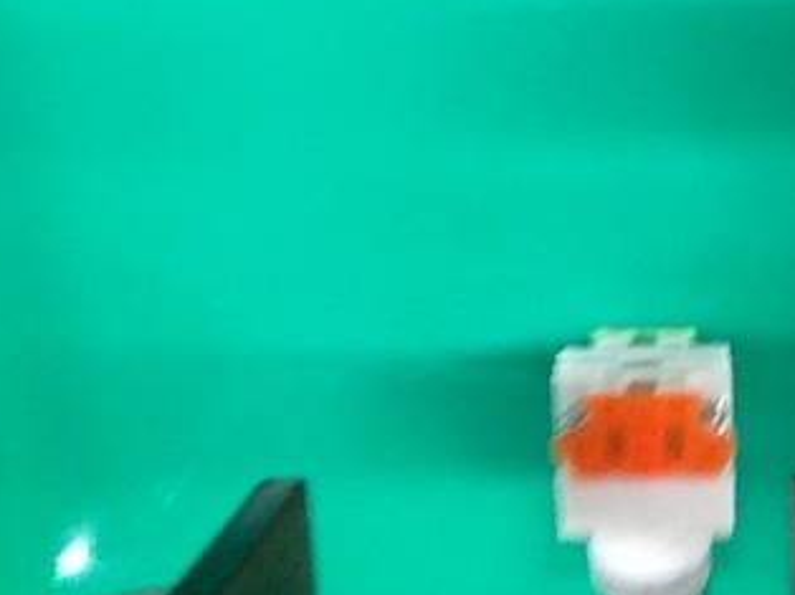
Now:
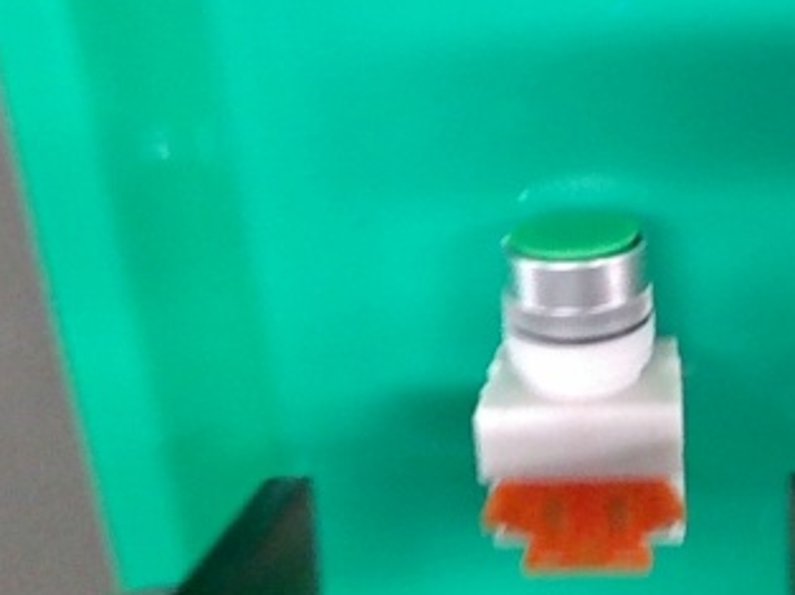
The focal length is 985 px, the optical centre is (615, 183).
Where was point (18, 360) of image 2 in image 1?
out of view
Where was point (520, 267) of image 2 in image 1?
moved
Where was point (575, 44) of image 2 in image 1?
[199, 28]
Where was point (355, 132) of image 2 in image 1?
[8, 91]
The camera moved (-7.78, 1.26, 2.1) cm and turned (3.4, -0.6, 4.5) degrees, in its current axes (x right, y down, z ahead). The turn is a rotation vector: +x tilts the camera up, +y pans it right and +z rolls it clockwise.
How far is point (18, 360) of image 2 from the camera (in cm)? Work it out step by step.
Match in image 1: out of view, so can't triangulate
Estimated depth ~ 20.2 cm
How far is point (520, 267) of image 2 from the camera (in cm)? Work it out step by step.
Match in image 1: it moved, so can't triangulate
Estimated depth ~ 17.2 cm
